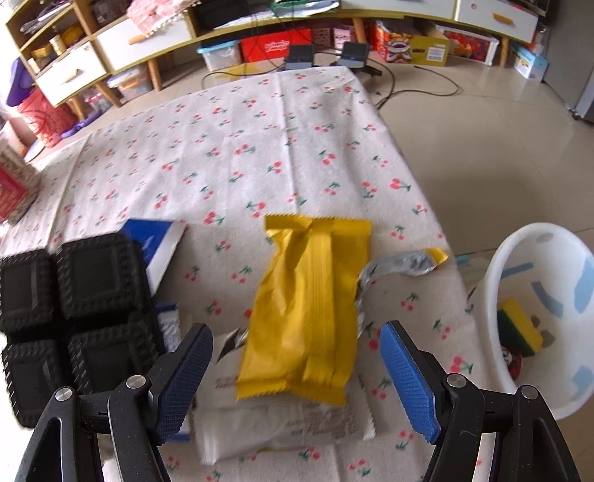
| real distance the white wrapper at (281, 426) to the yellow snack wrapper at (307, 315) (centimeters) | 6.3 |
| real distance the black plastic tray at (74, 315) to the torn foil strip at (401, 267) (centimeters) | 20.4 |
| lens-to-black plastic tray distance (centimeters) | 9.9 |
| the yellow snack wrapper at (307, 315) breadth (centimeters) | 5.9 |
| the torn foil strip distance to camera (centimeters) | 18.0 |
